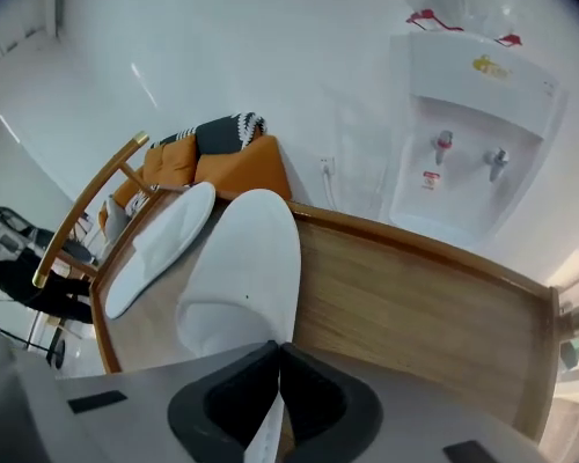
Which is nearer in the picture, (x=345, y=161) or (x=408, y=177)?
(x=408, y=177)

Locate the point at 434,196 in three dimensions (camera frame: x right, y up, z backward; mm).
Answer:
(330, 90, -340)

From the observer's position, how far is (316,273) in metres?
0.145

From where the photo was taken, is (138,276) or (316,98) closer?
(138,276)

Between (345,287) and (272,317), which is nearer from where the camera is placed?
(272,317)

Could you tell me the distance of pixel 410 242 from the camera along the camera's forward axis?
0.126m

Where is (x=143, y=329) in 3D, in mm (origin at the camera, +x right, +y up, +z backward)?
(-185, -118, -156)

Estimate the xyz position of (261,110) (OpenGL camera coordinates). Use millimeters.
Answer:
(-119, 547, -716)

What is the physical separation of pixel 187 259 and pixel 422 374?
0.263 m

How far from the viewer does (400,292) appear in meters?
0.118

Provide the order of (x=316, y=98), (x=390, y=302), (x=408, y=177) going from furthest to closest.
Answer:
1. (x=316, y=98)
2. (x=408, y=177)
3. (x=390, y=302)

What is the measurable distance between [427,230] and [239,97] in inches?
35.48

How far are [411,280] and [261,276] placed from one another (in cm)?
11.8

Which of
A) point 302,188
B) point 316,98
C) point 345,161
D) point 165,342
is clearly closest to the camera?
point 165,342

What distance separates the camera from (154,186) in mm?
1254

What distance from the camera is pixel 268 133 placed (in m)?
0.803

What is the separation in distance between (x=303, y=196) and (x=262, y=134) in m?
0.394

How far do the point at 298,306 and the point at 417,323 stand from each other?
93mm

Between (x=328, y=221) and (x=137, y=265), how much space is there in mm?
284

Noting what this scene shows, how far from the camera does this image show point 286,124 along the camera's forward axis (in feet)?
2.340

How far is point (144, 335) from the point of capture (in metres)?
0.150

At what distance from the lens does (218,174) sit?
0.635 m

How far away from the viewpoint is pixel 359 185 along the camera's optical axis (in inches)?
29.35
